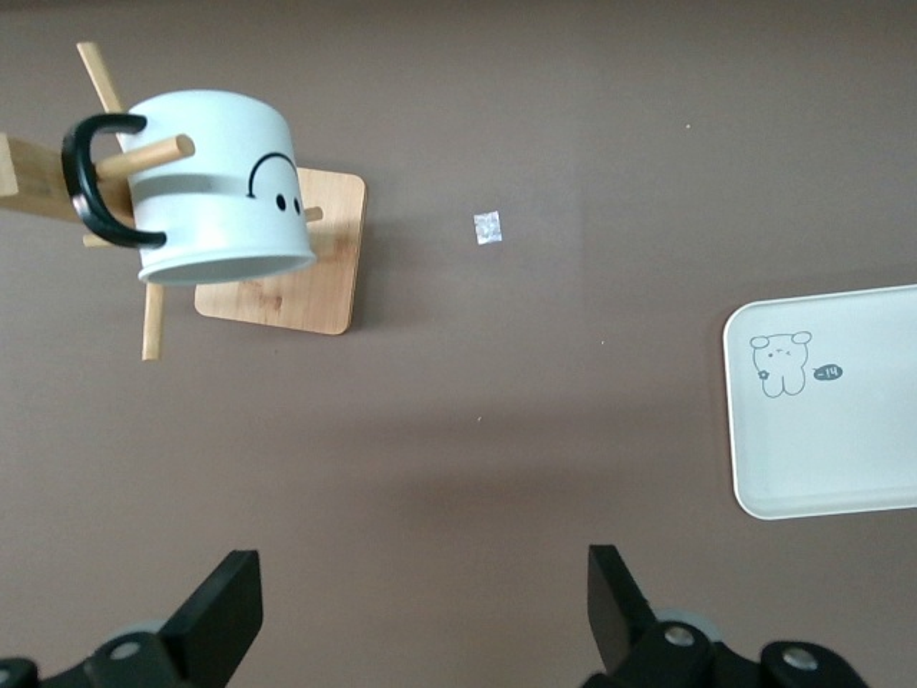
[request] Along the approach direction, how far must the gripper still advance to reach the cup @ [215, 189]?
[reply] approximately 4.9 in
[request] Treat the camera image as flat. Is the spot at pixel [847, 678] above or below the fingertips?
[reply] below
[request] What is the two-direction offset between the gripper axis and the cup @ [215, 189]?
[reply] 4.5 in to the left, 5.2 in up
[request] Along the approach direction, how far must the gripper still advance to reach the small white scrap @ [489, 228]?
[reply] approximately 15.9 in
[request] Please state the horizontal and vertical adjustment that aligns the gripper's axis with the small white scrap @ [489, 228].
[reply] 1.4 in to the right, 5.9 in up
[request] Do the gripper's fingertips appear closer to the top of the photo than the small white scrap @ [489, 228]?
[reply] no
